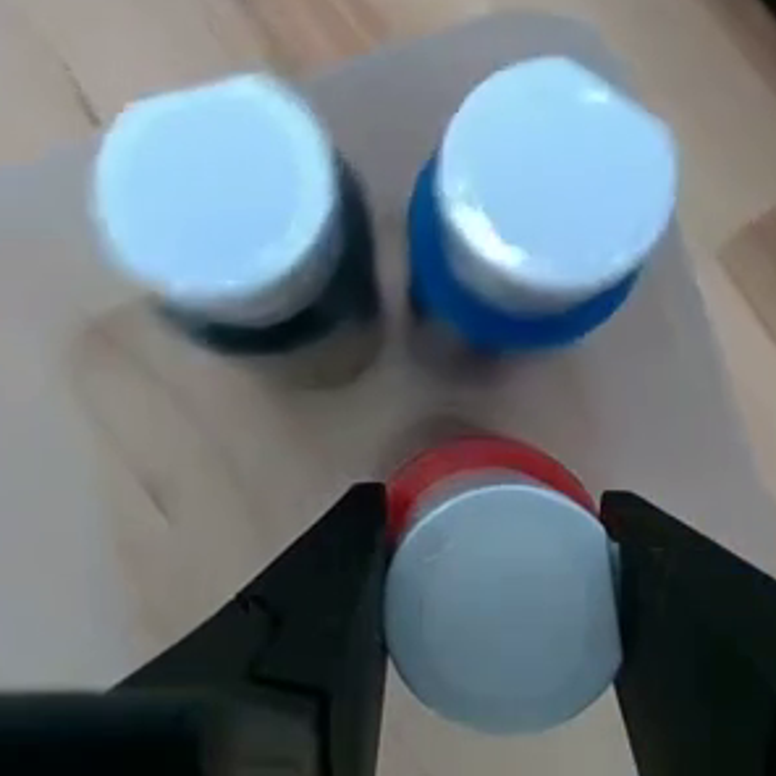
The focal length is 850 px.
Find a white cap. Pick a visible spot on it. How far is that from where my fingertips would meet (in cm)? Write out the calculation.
Where the fingertips would meet: at (499, 524), depth ≈ 10.9 cm
White cap: at (216, 221), depth ≈ 9.3 cm
Forward = object depth - fingertip depth = 9.3 - 10.9 = -1.6 cm
Right of the fingertips ≈ -3.3 cm
Down from the fingertips ≈ -3.6 cm
Straight-line distance = √(forward² + right² + down²) = √((-1.6)² + (-3.3)² + (-3.6)²) = 5.1 cm
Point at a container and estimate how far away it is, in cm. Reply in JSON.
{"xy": [549, 182], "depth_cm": 9.3}
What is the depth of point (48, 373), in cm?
19.4
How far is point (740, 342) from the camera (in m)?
0.197
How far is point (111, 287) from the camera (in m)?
0.196
